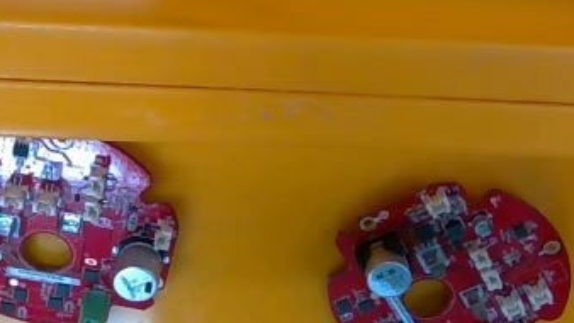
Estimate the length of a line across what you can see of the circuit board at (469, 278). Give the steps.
True size ≈ 9.1 cm
Edges: (330, 297), (569, 266)
Size in the image = √((569 − 330)² + (297 − 266)²) = 241 px
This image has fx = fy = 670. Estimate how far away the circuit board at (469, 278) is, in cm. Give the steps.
Distance from the camera = focal length × true size / size in the image = 670 × 9.1 / 241 = 25.3 cm
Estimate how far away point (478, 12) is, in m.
0.20
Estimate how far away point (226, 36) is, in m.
0.17
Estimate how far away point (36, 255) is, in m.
0.25
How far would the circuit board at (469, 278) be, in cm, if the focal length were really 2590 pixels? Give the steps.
Distance from the camera = focal length × true size / size in the image = 2590 × 9.1 / 241 = 97.8 cm
